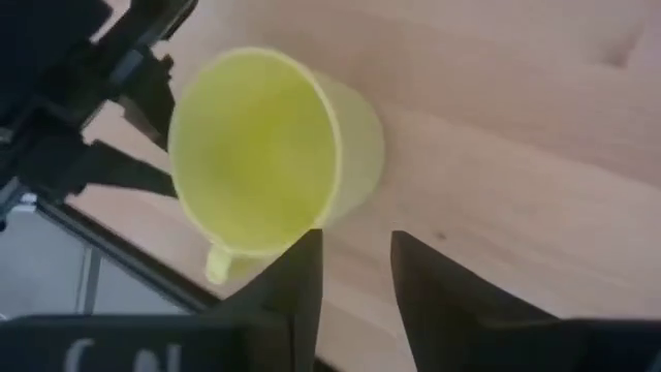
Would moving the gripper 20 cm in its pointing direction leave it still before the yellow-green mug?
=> Nope
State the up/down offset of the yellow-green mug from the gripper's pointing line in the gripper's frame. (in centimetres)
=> up: 0.7
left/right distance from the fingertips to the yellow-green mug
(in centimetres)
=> left: 4.5
